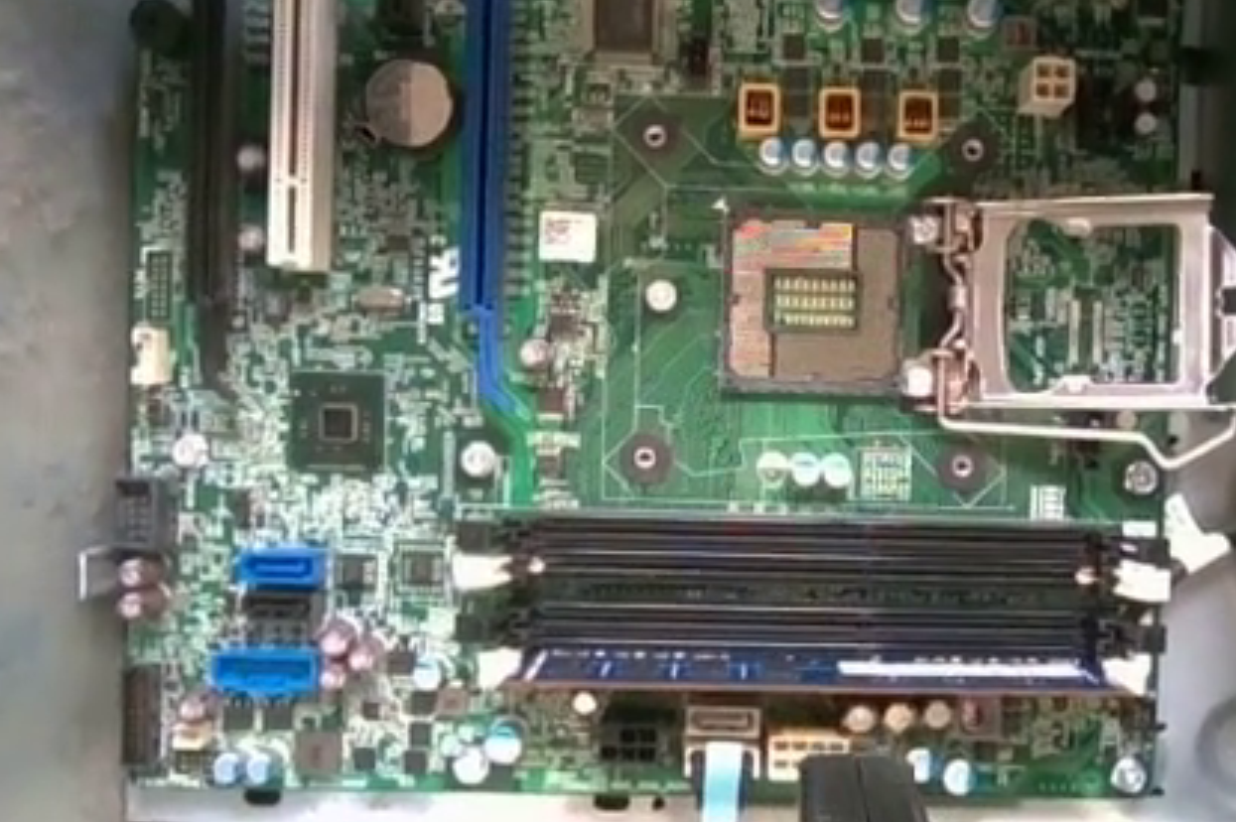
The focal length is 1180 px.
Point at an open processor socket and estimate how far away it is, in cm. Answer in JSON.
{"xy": [814, 290], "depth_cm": 27.9}
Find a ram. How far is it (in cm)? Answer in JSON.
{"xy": [814, 665], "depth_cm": 26.6}
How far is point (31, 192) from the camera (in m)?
0.239
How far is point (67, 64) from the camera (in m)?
0.249
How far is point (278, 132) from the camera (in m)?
0.258
